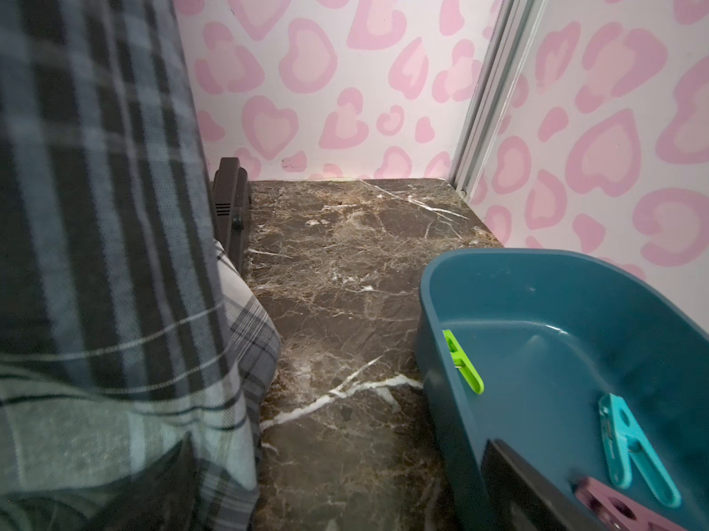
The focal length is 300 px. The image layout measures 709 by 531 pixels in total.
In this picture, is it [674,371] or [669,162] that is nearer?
[674,371]

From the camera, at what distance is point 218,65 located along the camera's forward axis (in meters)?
0.343

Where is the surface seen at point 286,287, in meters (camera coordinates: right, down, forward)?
(-0.062, 0.019, 0.263)

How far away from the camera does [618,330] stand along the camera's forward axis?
22.5cm

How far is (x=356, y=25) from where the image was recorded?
1.152 ft

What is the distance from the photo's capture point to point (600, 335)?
235 mm

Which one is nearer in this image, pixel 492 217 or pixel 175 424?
pixel 175 424

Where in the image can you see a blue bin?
(435, 294)

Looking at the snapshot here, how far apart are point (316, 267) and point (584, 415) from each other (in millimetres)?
226

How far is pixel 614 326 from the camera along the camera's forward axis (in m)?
0.227

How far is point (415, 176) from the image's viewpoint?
49.0 centimetres

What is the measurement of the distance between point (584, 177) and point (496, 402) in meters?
0.256

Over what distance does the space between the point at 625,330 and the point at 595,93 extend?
0.228m

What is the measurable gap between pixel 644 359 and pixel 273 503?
249 millimetres

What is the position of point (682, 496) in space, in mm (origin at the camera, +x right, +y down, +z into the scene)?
(181, 120, 175)

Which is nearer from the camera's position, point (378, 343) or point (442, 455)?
point (442, 455)

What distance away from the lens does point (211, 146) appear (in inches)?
15.49

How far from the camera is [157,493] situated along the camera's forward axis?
0.065 m
